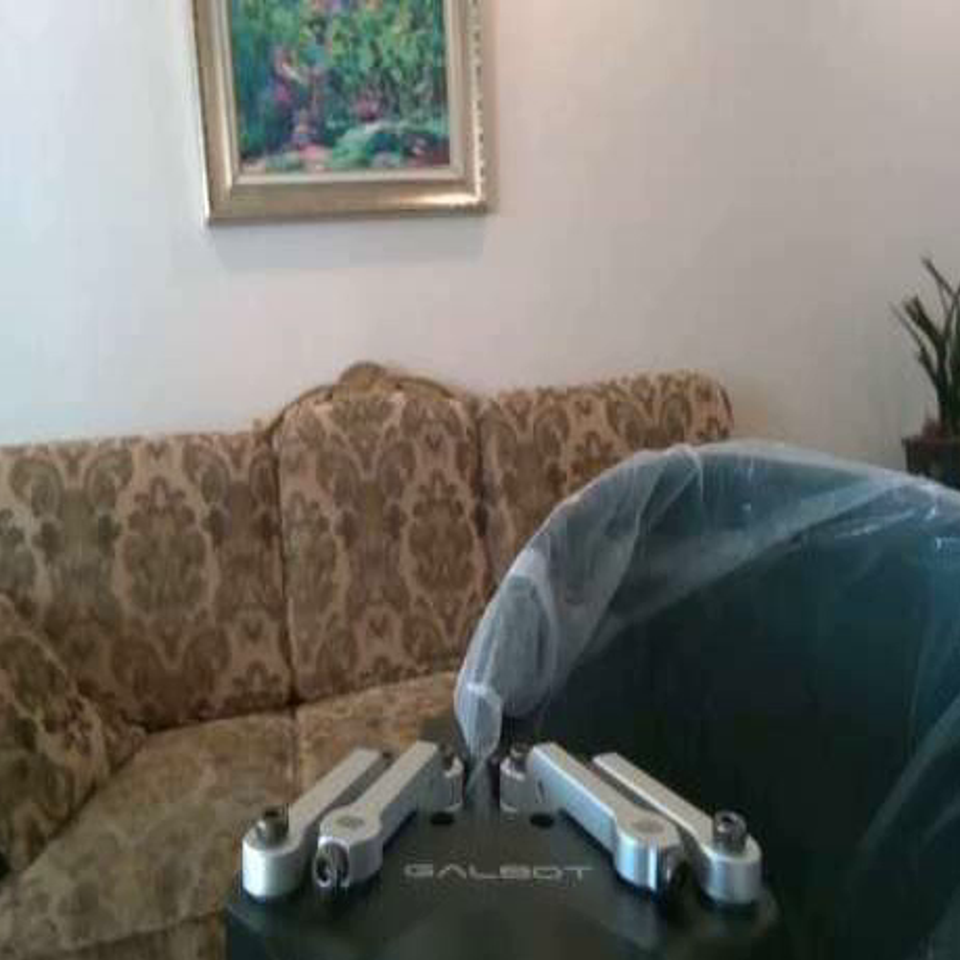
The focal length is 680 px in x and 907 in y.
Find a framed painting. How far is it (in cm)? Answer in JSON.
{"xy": [339, 103], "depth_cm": 190.4}
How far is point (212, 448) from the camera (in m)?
1.620
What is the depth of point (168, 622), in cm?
155.8
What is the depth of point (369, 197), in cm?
194.8
